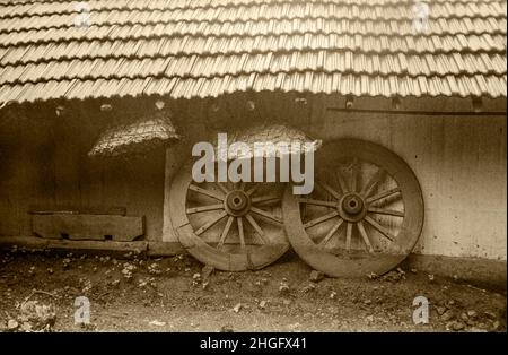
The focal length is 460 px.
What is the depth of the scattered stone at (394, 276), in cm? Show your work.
Edge pixels: (382, 280), (405, 271)
Physical size ≈ 26.2 cm
Size in the image = sqrt((405 - 382)^2 + (280 - 271)^2) = 25 px
Distance from the camera = focal length * physical size / size in the image = 460 * 26.2 / 25 = 482.1 cm
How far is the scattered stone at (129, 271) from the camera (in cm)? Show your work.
Edge pixels: (131, 263), (126, 279)
Physical size ≈ 19.6 cm
Size in the image = sqrt((131 - 126)^2 + (279 - 263)^2) = 17 px
Distance from the camera = focal length * physical size / size in the image = 460 * 19.6 / 17 = 530.4 cm
